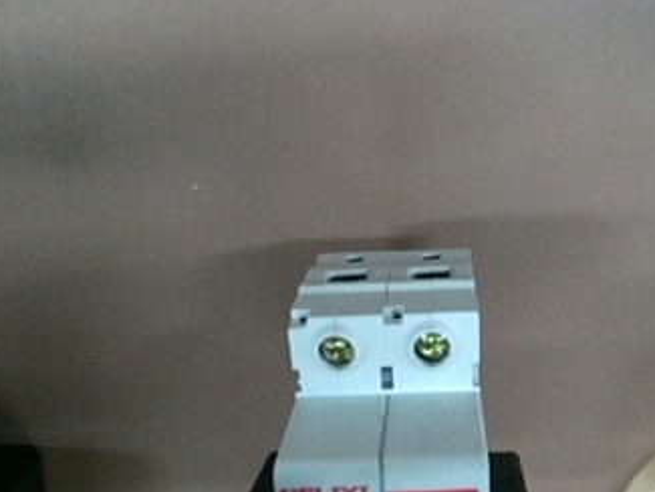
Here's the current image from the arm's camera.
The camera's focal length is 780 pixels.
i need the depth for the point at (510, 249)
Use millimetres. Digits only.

208

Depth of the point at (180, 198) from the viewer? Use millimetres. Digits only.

216

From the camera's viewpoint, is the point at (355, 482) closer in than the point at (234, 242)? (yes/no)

yes

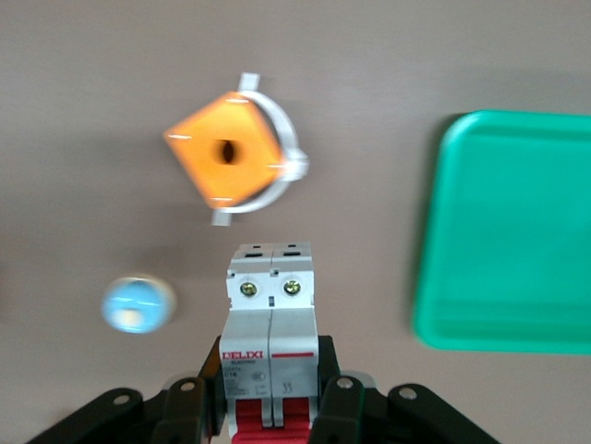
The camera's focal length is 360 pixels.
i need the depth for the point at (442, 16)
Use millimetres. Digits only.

338

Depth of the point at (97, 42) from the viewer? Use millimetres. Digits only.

335

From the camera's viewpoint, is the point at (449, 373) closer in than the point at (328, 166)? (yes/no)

no

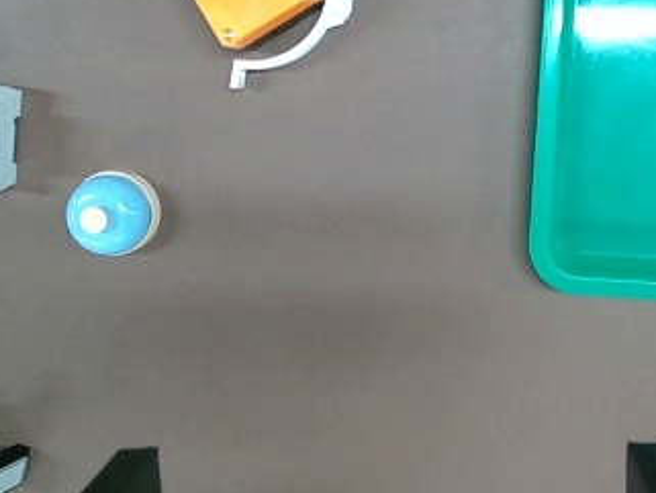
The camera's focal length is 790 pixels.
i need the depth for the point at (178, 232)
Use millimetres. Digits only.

625

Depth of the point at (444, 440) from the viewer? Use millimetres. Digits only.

618

